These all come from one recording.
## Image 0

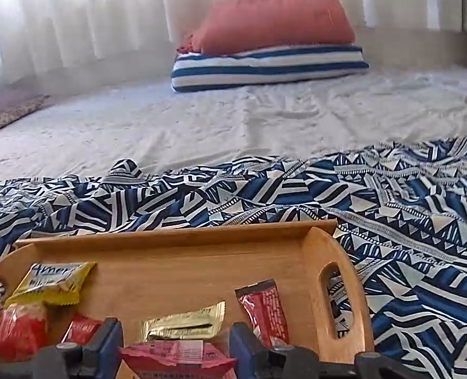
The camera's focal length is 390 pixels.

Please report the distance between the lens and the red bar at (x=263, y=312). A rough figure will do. About 303 mm
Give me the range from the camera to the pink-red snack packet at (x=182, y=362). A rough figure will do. About 117 mm
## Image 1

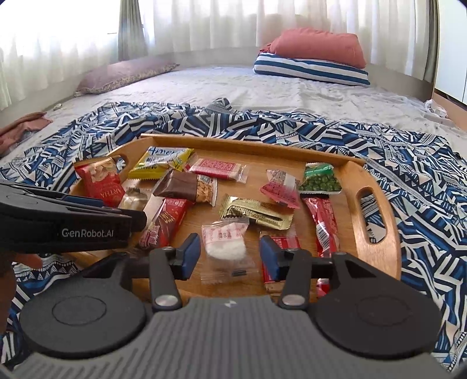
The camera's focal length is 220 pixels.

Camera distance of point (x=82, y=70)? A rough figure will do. About 1064 mm
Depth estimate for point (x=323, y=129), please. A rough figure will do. About 393 mm
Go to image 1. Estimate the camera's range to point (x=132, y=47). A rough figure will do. About 1291 mm
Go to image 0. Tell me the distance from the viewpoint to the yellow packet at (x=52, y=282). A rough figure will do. About 345 mm
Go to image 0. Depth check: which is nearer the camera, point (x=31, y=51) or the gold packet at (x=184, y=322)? The gold packet at (x=184, y=322)
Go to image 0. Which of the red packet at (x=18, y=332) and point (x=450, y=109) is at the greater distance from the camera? Point (x=450, y=109)
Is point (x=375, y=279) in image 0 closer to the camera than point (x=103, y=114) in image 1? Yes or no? Yes
